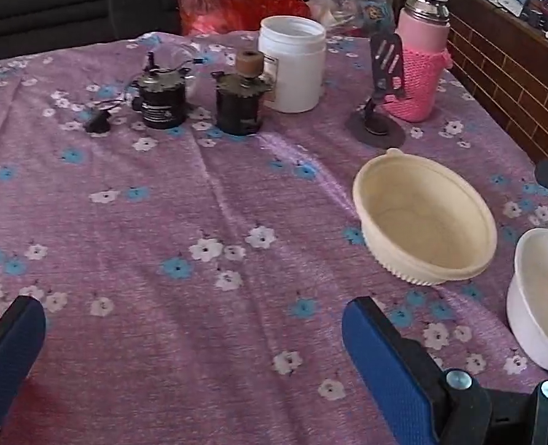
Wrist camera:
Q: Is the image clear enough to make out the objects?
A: The image is a little soft, but the main objects are clearly visible.
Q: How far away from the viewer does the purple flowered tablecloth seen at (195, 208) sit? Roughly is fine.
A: approx. 347 millimeters
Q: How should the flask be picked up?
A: Grip it around the middle of its body and keep it upright while lifting.
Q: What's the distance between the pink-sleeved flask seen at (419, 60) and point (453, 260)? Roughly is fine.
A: approx. 249 millimeters
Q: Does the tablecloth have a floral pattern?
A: Yes, it does.
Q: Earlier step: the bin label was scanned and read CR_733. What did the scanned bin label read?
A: CR_733
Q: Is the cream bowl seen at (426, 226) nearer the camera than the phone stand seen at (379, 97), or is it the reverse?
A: the cream bowl
